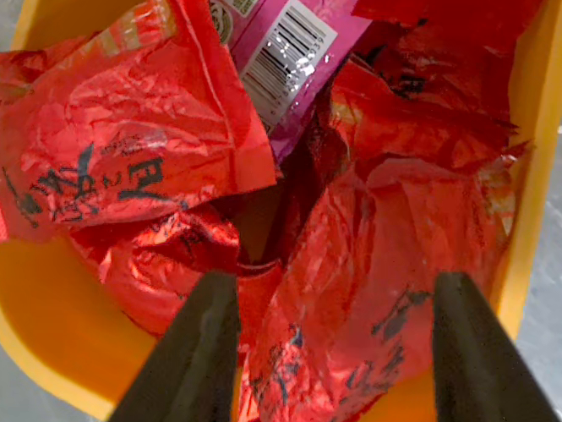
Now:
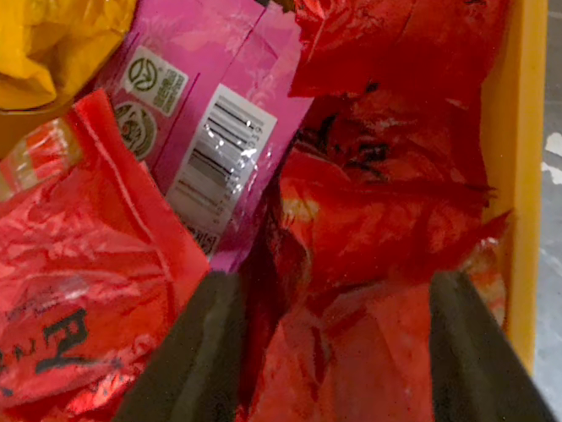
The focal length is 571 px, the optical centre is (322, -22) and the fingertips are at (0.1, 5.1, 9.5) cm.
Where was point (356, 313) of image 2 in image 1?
[393, 185]
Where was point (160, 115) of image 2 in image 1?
[237, 15]
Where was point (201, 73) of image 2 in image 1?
out of view
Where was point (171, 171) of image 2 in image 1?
[241, 63]
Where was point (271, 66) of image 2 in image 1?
out of view
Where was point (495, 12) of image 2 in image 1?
out of view
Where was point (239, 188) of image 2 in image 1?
[296, 87]
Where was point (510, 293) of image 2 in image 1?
[519, 212]
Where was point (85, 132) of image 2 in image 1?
[180, 13]
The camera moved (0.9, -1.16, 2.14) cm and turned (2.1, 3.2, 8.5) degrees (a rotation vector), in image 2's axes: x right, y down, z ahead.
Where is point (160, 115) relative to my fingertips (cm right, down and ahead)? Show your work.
Match in image 1: (237, 15)
Lens distortion: small, but non-square pixels can throw off triangulation
Estimated depth ≈ 14.3 cm
Right of the camera ≈ -4.1 cm
Down from the camera ≈ 3.2 cm
Offset = (right, down, depth) − fingertips = (-4.1, 3.2, 14.3) − (0.1, 5.1, 9.5) = (-4.2, -1.9, 4.8) cm
Would closing now pinch that exact spot? no
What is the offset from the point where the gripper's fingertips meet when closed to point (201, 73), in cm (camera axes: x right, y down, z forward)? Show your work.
Match in image 1: out of view, so can't triangulate
Estimated depth ≈ 14.2 cm
Right of the camera ≈ -3.0 cm
Down from the camera ≈ 2.2 cm
Offset = (right, down, depth) − fingertips = (-3.0, 2.2, 14.2) − (0.1, 5.1, 9.5) = (-3.1, -2.9, 4.7) cm
Would closing now pinch that exact spot? no
